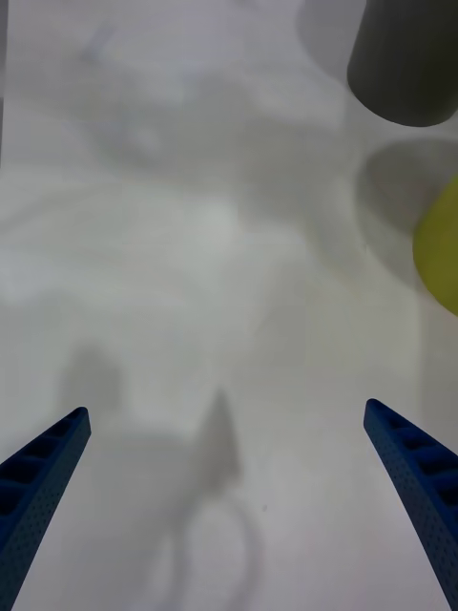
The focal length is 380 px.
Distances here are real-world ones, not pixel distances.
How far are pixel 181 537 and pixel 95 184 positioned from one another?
1.100ft

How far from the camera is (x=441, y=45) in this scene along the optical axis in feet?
1.308

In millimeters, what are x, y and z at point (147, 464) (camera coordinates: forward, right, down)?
(291, -60, 122)

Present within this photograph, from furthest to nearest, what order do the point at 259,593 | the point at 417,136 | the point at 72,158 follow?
the point at 417,136 > the point at 72,158 > the point at 259,593

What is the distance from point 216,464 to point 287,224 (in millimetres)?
249

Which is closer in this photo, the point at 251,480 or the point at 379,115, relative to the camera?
the point at 251,480

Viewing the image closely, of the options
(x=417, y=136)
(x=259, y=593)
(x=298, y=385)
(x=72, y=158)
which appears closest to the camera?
(x=259, y=593)

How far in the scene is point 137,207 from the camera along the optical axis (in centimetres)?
38.5

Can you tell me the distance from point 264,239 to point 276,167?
10.4cm

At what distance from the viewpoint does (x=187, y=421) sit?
0.307 m

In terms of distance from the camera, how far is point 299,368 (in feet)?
1.112

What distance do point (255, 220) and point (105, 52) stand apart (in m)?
0.307

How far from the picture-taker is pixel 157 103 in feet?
1.469

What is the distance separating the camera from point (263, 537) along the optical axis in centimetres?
28.5

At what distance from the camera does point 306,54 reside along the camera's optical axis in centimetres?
53.6

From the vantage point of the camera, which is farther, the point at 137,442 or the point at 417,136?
the point at 417,136

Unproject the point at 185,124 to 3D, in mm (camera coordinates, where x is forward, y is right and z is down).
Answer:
(441, -47, -217)

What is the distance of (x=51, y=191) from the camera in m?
0.375

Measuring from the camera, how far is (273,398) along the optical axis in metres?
0.326

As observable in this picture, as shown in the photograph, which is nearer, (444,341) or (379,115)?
(444,341)

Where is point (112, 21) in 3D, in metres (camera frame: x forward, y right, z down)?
(0.499, -0.152, -0.387)

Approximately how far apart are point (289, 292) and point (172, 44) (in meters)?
0.385

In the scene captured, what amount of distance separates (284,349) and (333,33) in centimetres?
52.1
